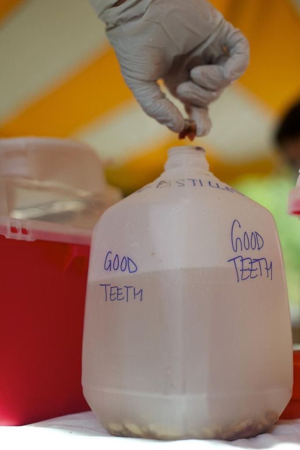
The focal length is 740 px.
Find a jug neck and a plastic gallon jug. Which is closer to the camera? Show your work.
Jug neck: pixel (187, 159), depth ≈ 71.0 cm
Plastic gallon jug: pixel (188, 311), depth ≈ 62.3 cm
Depths: 62.3 < 71.0
Answer: plastic gallon jug
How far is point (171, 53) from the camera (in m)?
0.76
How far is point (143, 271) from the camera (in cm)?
64.4
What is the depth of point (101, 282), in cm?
67.7
